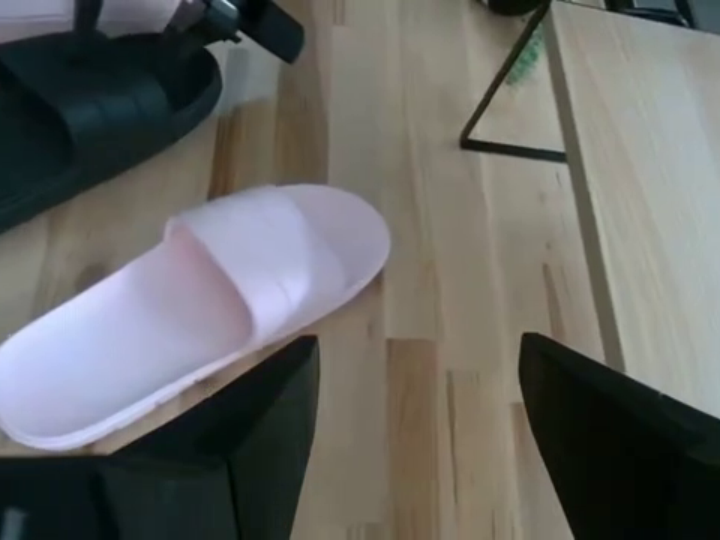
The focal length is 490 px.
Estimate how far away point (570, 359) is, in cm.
9.1
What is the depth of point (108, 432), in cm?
27.6
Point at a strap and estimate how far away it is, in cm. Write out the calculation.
Position in the image: (98, 92)
Opposite edges: (32, 39), (149, 148)
Apparent size = √((149 − 32)² + (148 − 39)²) = 160 px
True size ≈ 9.9 cm
Depth = focal length × true size ÷ apparent size = 490 × 9.9 ÷ 160 = 30.3 cm
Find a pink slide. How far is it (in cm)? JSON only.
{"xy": [266, 257], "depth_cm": 28.3}
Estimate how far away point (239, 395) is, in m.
0.07
